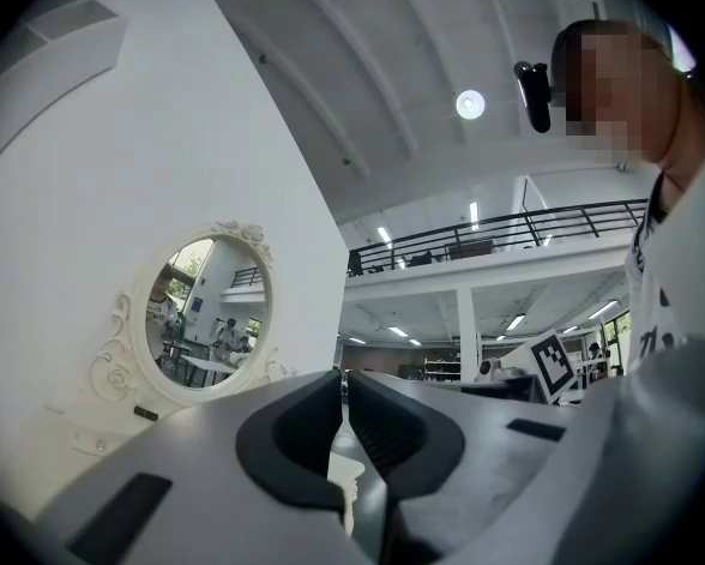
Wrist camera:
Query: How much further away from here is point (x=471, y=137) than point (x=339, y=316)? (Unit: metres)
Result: 2.036 m.
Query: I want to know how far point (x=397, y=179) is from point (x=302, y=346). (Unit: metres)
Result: The distance is about 5.116 m.
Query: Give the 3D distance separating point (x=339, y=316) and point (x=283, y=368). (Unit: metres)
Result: Approximately 0.609 m.
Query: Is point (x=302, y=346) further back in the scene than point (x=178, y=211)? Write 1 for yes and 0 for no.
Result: 1
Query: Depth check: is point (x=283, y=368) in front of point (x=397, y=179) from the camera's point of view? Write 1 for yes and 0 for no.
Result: 1
